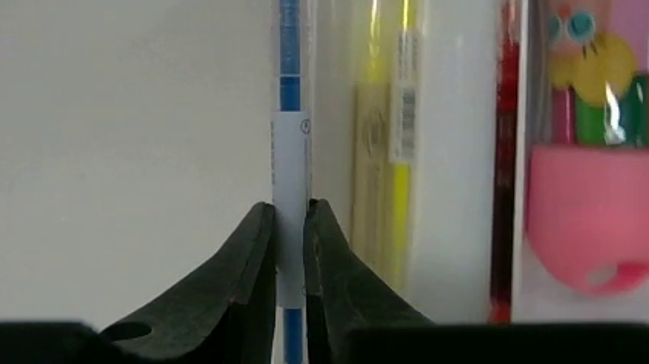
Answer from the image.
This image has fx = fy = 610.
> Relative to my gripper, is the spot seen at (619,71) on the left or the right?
right
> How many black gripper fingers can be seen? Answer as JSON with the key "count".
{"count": 2}
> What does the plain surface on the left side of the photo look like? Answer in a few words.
a plain whitish-grey surface
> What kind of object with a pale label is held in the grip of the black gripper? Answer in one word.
pen
